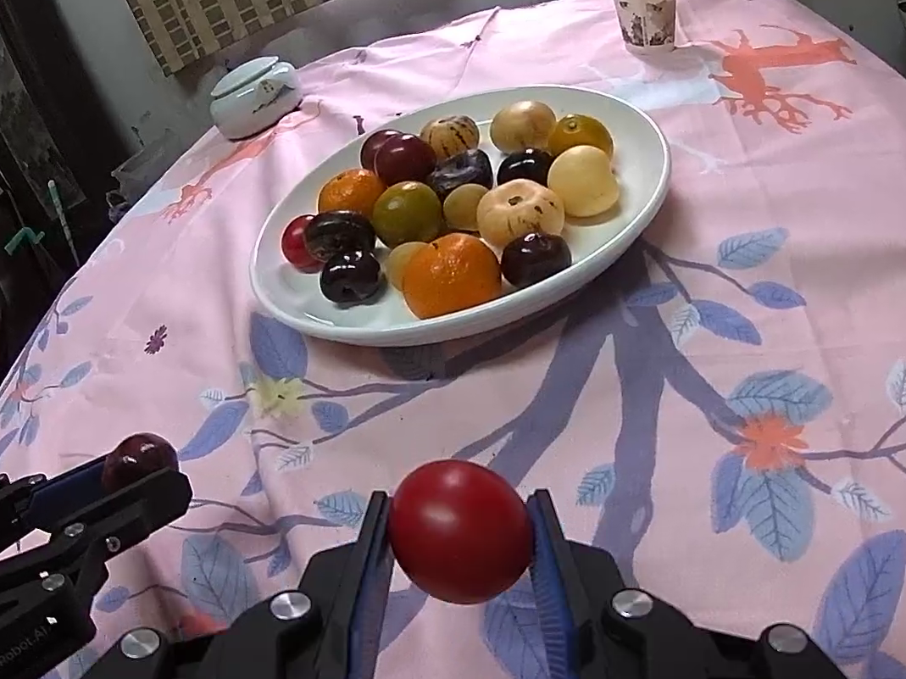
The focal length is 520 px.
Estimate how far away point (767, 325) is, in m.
0.196
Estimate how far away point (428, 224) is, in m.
0.275
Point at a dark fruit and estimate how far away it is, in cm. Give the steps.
Location: (538, 255)
Edges: (502, 273), (565, 242)
Size in the image = √((565 - 502)² + (273 - 242)²) = 70 px
Real size ≈ 3.1 cm
Distance from the camera = focal length × real size / size in the image = 520 × 3.1 / 70 = 23.0 cm
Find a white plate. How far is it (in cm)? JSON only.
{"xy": [641, 132], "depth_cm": 27.1}
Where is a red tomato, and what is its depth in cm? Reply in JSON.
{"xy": [458, 526], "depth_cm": 10.2}
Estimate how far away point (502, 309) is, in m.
0.205
